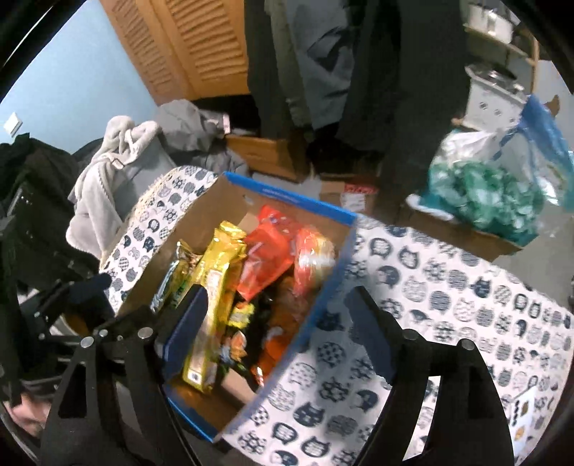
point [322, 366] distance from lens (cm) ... 24.6
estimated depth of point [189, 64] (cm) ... 58.6
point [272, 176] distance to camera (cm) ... 97.0
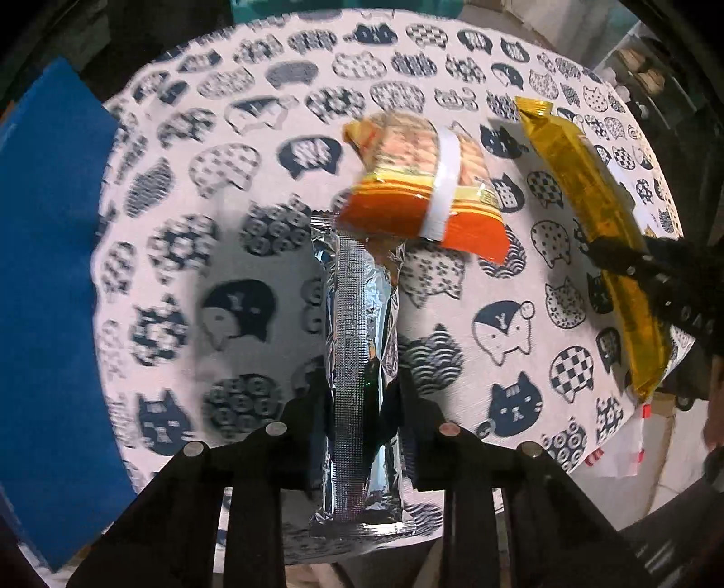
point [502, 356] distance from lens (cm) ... 13.0
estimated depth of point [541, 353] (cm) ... 13.0
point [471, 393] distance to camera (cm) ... 12.4
